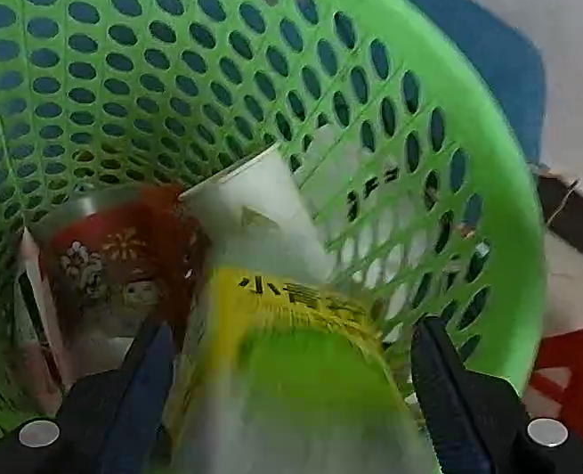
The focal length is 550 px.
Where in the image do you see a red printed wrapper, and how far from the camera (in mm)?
(113, 263), 320 mm

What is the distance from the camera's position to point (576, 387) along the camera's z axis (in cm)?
50.0

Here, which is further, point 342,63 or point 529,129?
point 529,129

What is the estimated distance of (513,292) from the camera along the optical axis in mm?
206

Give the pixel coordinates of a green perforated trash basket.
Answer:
(77,13)

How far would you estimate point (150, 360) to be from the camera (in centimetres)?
10.4

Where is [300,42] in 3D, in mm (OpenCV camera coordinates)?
(5, -103, 278)

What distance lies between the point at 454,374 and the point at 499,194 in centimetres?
15.1

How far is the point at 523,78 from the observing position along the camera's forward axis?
71.3 cm

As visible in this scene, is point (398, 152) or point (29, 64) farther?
point (398, 152)

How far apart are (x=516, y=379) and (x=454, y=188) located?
4.05 inches

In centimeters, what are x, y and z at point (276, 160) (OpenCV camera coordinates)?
(-0.8, -4.2, 30.1)

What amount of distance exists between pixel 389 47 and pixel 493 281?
12.4 centimetres

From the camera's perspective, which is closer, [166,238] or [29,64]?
[29,64]

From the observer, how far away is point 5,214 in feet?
0.948

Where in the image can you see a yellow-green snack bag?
(291, 370)

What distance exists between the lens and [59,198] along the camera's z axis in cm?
34.3

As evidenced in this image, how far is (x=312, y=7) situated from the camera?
26.1 cm

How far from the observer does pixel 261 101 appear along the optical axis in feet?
1.041

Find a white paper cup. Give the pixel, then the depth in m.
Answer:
(255,200), 0.293 m

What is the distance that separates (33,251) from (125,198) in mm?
66
